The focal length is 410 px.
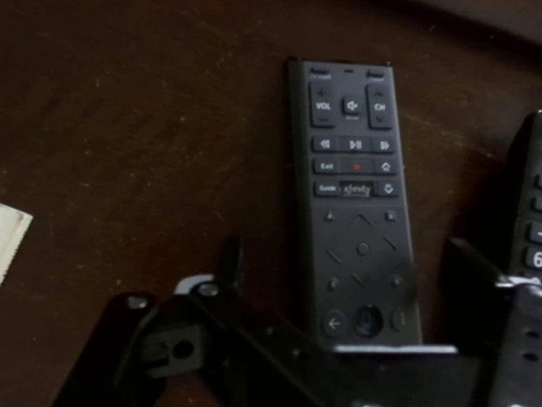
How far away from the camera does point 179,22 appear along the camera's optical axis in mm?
179

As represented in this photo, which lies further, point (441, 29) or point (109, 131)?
point (441, 29)

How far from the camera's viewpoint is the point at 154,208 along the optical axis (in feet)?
0.553

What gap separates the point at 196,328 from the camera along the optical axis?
0.370 feet

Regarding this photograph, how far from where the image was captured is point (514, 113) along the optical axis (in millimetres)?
207

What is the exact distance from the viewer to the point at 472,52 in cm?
20.6

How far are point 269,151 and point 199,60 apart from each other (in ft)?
0.163

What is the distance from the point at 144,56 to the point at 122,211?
6.6 centimetres

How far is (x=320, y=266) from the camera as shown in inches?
6.18

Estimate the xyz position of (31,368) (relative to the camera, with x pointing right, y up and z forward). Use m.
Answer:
(-0.090, -0.062, 0.153)

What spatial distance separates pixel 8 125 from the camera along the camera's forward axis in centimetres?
16.1

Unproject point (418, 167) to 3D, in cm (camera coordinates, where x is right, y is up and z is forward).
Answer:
(6.9, 1.7, 19.4)

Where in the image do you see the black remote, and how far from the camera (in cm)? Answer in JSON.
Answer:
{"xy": [357, 206], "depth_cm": 16.4}

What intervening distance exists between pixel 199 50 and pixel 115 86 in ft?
0.128

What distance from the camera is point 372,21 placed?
0.197 metres

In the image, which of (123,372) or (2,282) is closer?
(123,372)

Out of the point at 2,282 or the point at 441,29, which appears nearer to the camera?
the point at 2,282

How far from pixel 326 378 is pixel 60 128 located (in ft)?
0.470
